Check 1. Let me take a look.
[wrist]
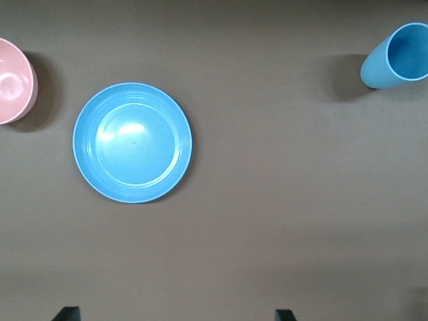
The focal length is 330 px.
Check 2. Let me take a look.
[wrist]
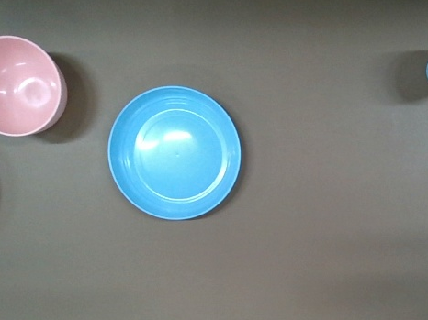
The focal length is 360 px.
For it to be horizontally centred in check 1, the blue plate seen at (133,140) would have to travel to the right.
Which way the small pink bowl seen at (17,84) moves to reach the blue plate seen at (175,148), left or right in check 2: right.
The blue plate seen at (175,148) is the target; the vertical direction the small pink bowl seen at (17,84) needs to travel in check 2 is down.
